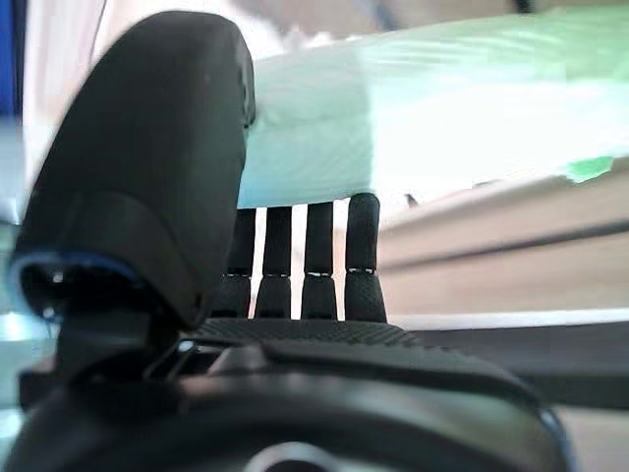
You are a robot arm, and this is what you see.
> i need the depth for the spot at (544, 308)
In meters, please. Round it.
0.24 m
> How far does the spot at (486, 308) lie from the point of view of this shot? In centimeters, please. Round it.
27 cm
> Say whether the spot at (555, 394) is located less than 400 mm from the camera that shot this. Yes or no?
yes
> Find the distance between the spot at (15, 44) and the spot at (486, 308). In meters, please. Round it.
0.59 m
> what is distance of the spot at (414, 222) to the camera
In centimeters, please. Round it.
35 cm
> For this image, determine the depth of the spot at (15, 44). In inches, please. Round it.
14 in
